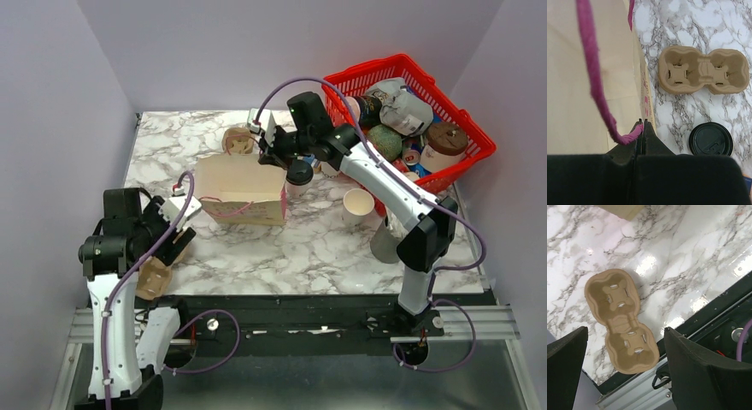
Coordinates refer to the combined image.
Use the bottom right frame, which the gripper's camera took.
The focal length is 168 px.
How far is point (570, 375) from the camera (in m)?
0.116
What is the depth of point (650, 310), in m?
0.358
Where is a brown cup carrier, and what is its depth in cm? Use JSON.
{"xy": [621, 320], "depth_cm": 33.1}
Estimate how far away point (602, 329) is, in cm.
39.5
